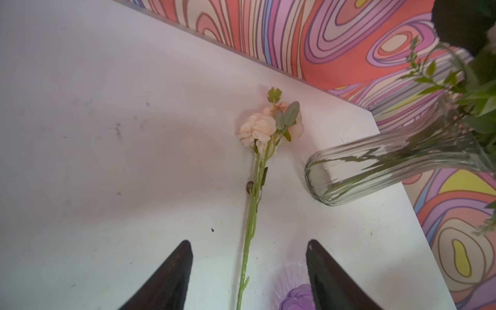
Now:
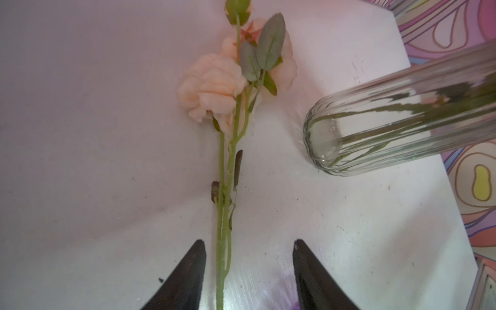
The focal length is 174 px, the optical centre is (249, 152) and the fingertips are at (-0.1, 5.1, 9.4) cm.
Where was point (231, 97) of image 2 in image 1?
[268, 135]
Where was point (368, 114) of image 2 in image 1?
[349, 160]
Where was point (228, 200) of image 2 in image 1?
[257, 193]
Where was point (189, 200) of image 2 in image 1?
[233, 188]
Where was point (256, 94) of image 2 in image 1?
[279, 137]
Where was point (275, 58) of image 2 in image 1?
[292, 121]
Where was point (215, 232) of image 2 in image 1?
[247, 211]
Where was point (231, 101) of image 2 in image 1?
[268, 137]
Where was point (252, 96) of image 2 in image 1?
[277, 138]
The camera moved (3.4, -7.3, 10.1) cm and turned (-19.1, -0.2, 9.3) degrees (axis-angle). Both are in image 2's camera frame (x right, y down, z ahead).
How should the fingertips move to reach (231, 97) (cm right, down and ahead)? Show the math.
In image 1: (268, 135)
Lens distortion: small
With the camera's turn undone = (268, 135) rotated by (19.1, 0.2, -9.3) degrees = (262, 69)
Disparity in x = 262 - 231 = 31 px
Pixels from centre = 262 - 249 = 13 px
Depth = (focal length * move right - pixels from centre * move ahead) / disparity = (174 * 3.4 - 13 * 10.1) / 31 = (591.6 - 131.3) / 31 = 460.3 / 31 = 14.8 cm
Right of the camera: about -1.5 cm
Down from the camera: about -4.4 cm
From the fingertips = (right, down, depth) - fingertips = (-1.5, -4.4, 14.8) - (-0.1, 5.1, 9.4) = (-1.4, -9.5, 5.4) cm
Is that point where the fingertips would close? no
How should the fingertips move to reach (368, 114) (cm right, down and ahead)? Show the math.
In image 1: (349, 160)
Lens distortion: small, but non-square pixels can throw off triangulation
Estimated depth: about 18.2 cm
Right of the camera: about 12.5 cm
Down from the camera: about -3.8 cm
From the fingertips = (right, down, depth) - fingertips = (12.5, -3.8, 18.2) - (-0.1, 5.1, 9.4) = (12.6, -8.9, 8.8) cm
Is that point where the fingertips would close? no
